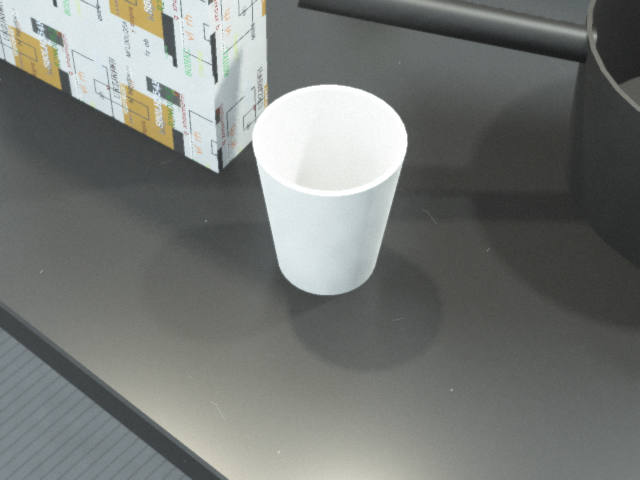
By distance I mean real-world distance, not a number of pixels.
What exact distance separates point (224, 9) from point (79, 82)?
15.6cm

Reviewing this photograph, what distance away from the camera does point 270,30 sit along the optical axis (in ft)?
3.27

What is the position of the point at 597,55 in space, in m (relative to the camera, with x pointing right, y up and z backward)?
(0.157, 0.104, -0.815)

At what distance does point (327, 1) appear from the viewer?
31.98 inches

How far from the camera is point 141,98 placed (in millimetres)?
905

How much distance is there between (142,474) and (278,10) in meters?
0.76

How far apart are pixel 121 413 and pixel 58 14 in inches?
10.20

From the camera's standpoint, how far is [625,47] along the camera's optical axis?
3.069 feet

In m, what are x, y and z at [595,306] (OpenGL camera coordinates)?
(0.161, -0.039, -0.844)

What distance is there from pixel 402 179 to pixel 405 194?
0.01m

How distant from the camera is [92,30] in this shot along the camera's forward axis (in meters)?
0.89

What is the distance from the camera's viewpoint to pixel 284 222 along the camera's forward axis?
80.0 centimetres

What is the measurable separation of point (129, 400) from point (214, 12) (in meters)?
0.22

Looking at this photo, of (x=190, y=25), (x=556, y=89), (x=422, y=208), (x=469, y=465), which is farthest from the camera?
(x=556, y=89)

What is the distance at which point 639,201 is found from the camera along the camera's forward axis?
82.8 centimetres

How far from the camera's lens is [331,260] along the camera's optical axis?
0.82 metres

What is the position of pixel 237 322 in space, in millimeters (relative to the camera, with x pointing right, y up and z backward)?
(-48, -48, -834)

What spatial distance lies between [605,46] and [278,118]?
235 millimetres

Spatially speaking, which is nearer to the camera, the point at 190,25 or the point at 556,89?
the point at 190,25

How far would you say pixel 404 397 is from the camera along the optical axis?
0.80m

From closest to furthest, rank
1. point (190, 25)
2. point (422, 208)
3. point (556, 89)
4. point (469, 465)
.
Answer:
point (469, 465), point (190, 25), point (422, 208), point (556, 89)

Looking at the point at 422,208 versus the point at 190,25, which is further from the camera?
the point at 422,208
